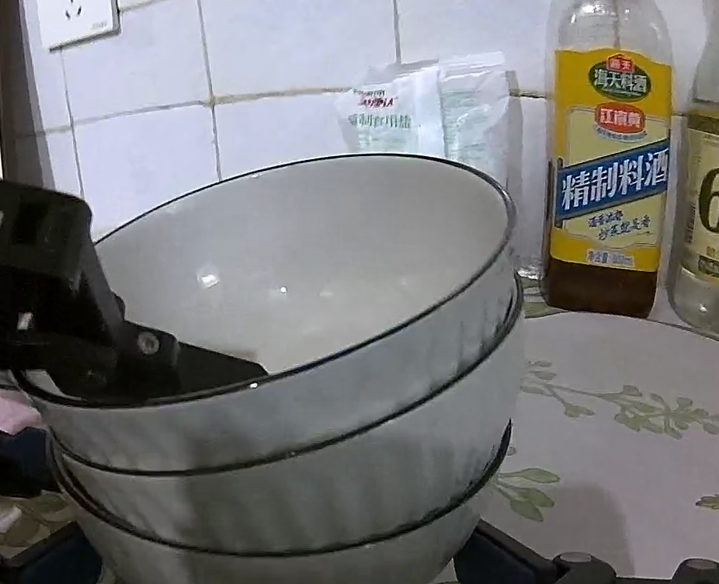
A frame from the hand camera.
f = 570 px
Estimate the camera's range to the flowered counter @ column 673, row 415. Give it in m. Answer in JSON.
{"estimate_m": 0.247}
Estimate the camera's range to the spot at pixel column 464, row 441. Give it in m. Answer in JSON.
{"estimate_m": 0.094}
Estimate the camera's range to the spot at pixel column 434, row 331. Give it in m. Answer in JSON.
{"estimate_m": 0.084}
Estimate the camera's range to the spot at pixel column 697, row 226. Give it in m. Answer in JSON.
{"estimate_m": 0.324}
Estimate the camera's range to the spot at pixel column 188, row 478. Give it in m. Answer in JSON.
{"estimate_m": 0.078}
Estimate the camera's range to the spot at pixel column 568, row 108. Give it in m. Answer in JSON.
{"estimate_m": 0.314}
